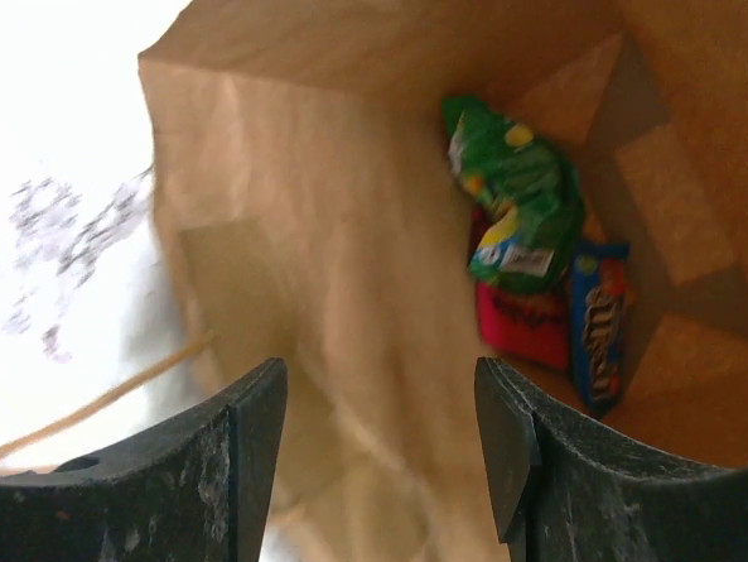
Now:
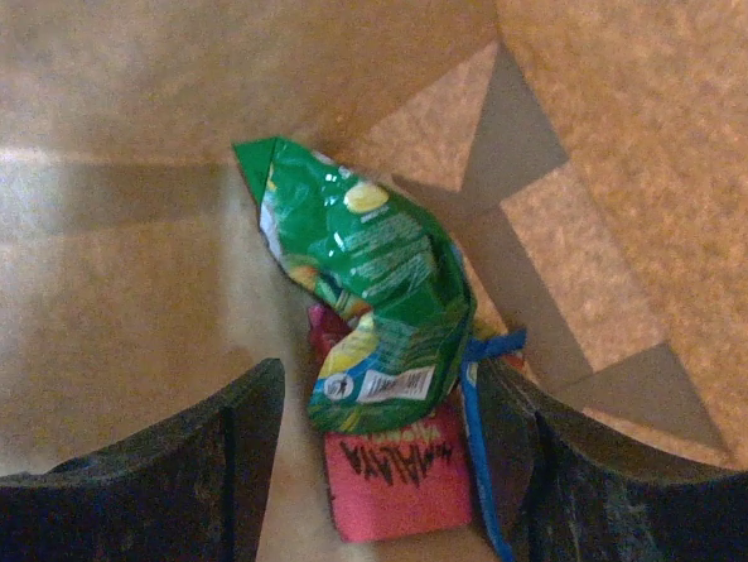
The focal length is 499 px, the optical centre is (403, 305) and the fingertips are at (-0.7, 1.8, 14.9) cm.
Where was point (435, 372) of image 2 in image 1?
[553, 256]
